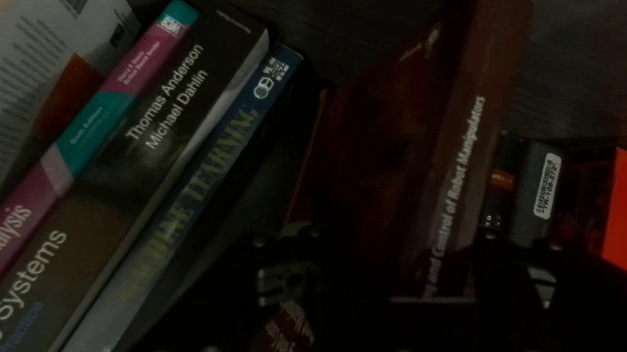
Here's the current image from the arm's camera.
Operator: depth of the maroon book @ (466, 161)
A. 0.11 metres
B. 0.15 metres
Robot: A. 0.11 metres
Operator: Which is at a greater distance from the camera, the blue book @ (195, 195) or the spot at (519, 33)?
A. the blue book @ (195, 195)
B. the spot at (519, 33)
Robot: A. the blue book @ (195, 195)
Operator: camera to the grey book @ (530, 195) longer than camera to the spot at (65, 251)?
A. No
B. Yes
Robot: B. Yes
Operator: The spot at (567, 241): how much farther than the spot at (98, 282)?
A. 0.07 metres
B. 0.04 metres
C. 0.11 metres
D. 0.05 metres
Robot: D. 0.05 metres
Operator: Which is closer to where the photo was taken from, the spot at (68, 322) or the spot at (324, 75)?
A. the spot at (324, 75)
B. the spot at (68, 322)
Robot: B. the spot at (68, 322)
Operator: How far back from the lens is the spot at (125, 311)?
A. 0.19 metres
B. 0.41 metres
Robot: A. 0.19 metres
